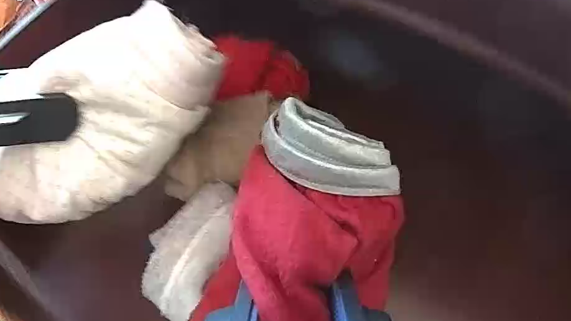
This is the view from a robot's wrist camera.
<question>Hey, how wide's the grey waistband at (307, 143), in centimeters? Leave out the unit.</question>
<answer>2</answer>
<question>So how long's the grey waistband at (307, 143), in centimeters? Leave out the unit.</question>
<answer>4</answer>
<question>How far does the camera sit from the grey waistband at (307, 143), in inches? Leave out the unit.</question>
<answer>4</answer>
